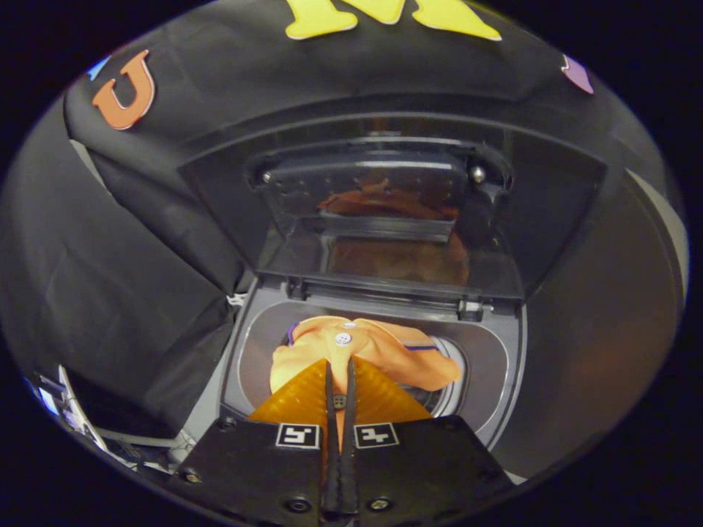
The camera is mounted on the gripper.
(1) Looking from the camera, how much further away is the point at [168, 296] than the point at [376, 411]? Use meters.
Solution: Looks like 0.718 m.
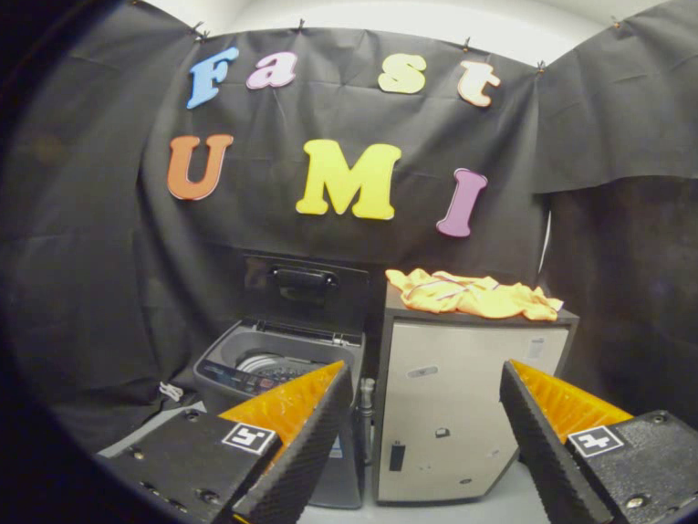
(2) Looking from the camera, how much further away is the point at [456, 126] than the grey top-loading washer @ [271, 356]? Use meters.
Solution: Looks like 0.200 m.
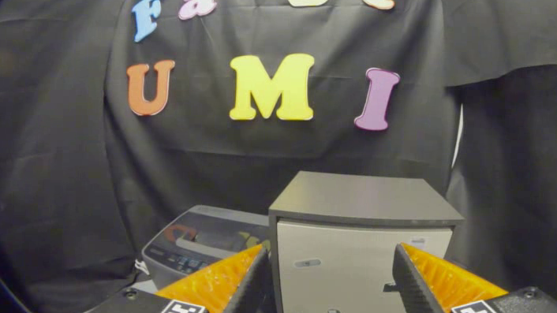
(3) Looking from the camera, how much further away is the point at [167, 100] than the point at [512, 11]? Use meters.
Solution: Looks like 0.809 m.
